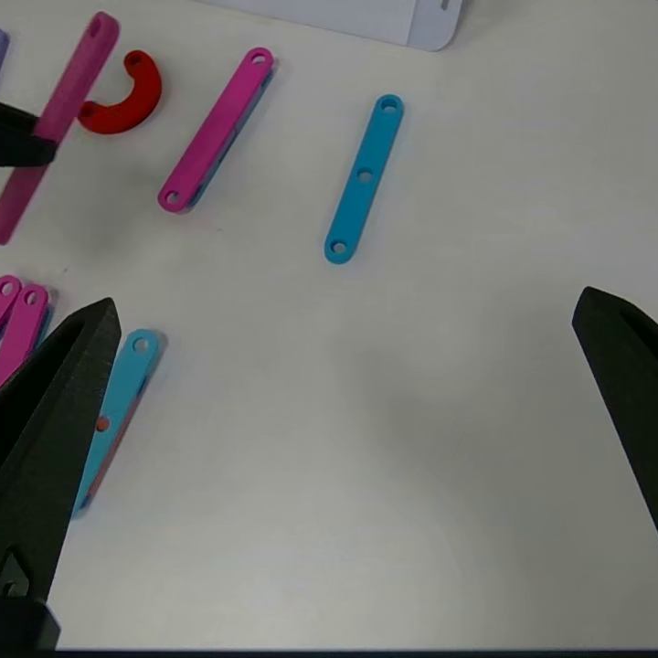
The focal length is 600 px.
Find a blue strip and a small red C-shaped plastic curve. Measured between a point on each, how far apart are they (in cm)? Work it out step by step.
Blue strip: pixel (367, 170), depth ≈ 36.9 cm
Small red C-shaped plastic curve: pixel (108, 120), depth ≈ 40.8 cm
Difference across the image ≈ 18.0 cm
Depth difference = 40.8 − 36.9 = 3.9 cm
Total distance = √(difference across the image² + depth difference²) = √(18.0² + 3.9²) = 18.4 cm
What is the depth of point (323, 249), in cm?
36.4
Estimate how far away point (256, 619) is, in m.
0.308
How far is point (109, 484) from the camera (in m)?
0.341
